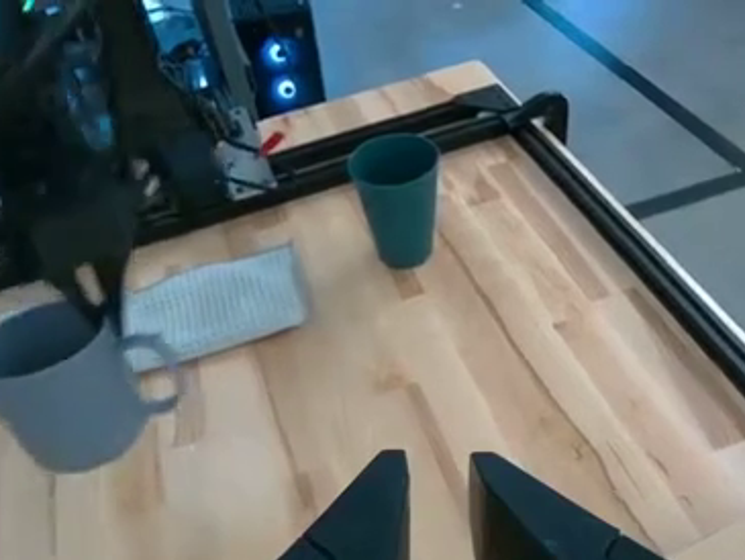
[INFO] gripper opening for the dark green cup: 6.6 centimeters
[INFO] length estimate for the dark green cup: 12.1 centimeters
